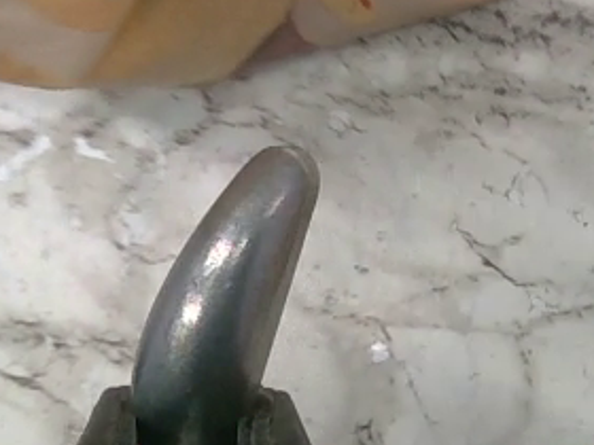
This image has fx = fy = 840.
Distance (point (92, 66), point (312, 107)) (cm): 9
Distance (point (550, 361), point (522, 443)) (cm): 3
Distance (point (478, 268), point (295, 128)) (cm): 7
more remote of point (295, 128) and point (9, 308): point (9, 308)
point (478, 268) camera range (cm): 25
